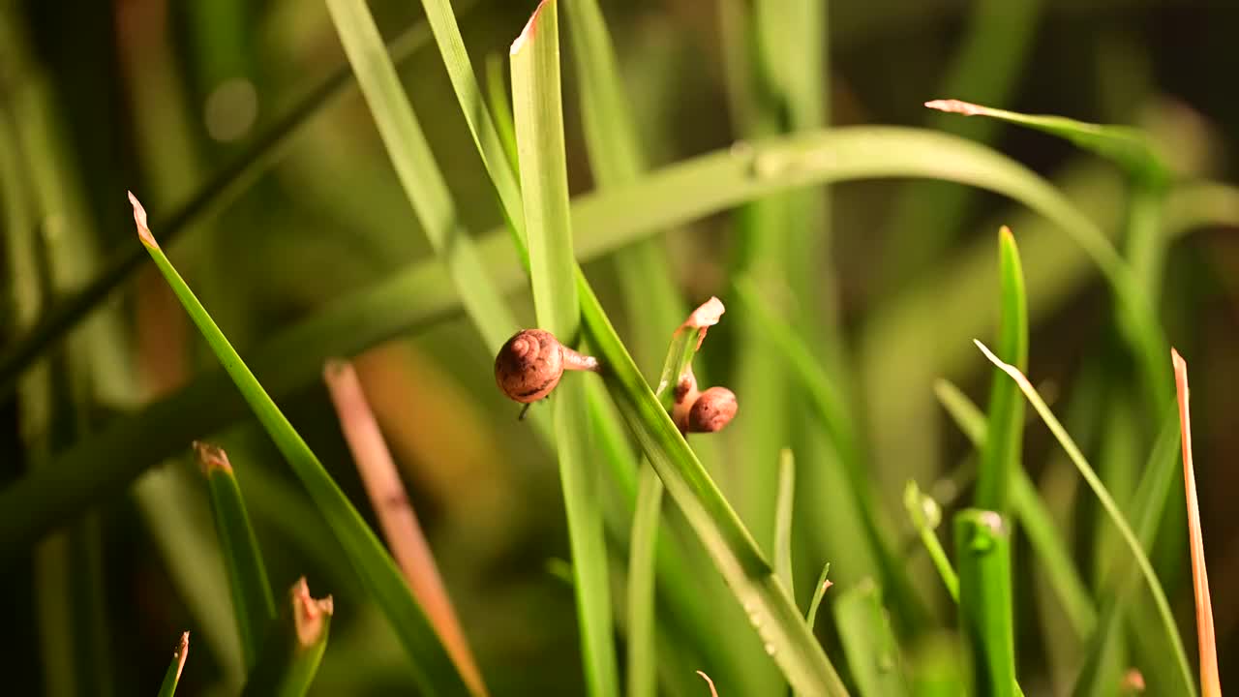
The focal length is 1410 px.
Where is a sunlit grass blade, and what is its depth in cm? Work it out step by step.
Pixel: (1107, 510)
Edges: (979, 341), (1194, 691)
Apparent size = √((1194 - 979)² + (691 - 341)²) = 411 px
Actual size ≈ 3.9 cm
Distance from the camera = focal length · actual size / apparent size = 1410 · 3.9 / 411 = 13.4 cm
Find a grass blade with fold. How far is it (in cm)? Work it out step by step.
Pixel: (442, 300)
Edges: (0, 491), (1223, 213)
Apparent size = √((1223 - 0)² + (491 - 213)²) = 1254 px
Actual size ≈ 14.2 cm
Distance from the camera = focal length · actual size / apparent size = 1410 · 14.2 / 1254 = 16.0 cm
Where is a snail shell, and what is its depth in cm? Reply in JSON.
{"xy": [535, 365], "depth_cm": 11.6}
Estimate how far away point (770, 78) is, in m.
0.19
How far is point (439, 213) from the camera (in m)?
0.14
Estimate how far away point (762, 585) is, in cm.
12.1
